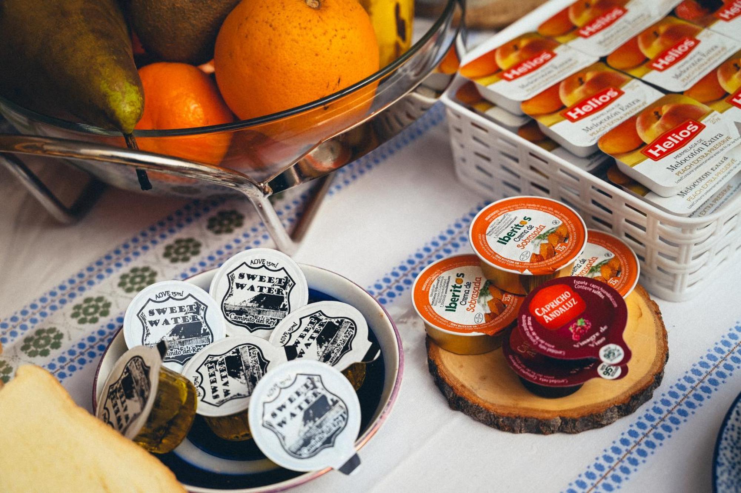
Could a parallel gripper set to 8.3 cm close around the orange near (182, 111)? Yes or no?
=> Yes.
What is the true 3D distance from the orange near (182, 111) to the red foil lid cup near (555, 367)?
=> 23.0 cm.
